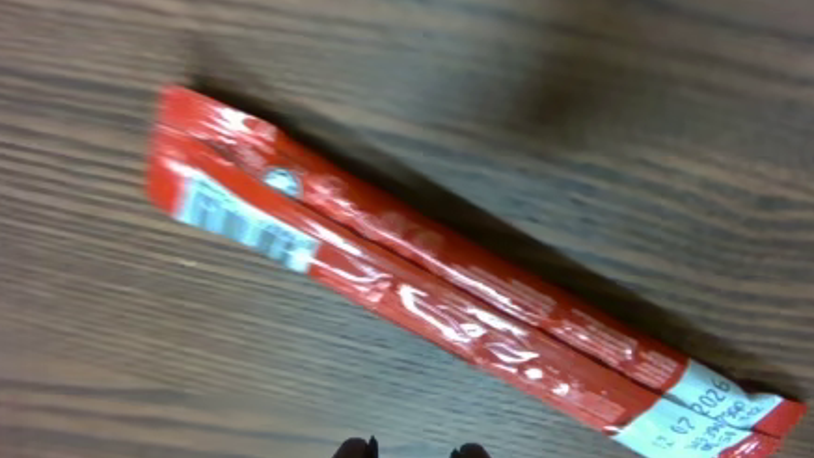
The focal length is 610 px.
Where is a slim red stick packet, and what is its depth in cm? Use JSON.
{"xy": [243, 185], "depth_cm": 12.9}
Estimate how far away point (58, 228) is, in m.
0.16
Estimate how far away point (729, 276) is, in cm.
12.8
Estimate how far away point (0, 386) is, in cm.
19.5
